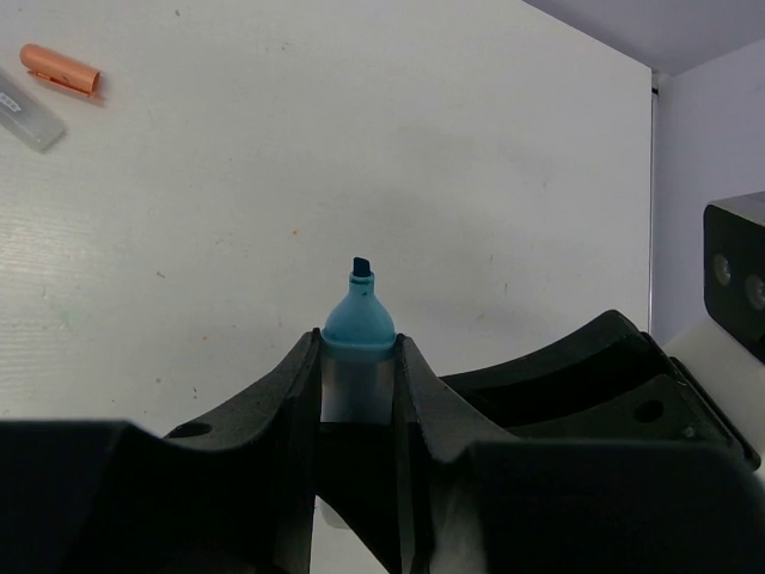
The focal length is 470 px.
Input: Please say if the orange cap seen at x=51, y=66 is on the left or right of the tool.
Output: Left
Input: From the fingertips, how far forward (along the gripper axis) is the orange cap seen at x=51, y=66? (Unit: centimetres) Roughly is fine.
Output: 21 centimetres
